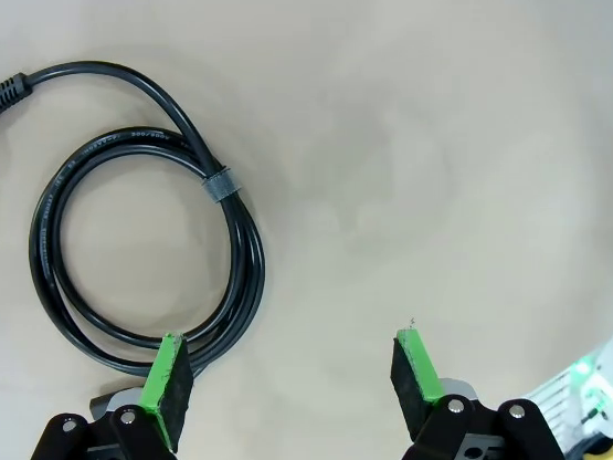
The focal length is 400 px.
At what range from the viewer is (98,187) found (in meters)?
0.19

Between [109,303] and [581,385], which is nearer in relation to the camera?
[109,303]

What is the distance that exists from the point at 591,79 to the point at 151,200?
0.30 m

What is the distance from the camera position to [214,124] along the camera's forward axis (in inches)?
7.58

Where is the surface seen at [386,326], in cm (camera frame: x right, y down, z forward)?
(4.9, 5.9, 23.7)

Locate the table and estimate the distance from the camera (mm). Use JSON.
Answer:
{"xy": [436, 134], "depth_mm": 213}

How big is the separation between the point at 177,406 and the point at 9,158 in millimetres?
165

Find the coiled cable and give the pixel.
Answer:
[252,263]

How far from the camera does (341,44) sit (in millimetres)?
193

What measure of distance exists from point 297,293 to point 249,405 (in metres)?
0.08

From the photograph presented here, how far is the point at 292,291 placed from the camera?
0.725 feet

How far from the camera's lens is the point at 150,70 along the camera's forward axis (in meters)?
0.18

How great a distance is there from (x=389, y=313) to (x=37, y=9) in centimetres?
27.1

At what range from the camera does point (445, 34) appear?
20.0 centimetres

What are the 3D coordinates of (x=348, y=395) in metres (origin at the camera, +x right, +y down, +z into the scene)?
(0.028, 0.108, 0.246)

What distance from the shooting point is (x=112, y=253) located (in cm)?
19.9

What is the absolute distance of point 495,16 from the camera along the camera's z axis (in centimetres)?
20.1

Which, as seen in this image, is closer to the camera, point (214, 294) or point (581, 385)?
point (214, 294)
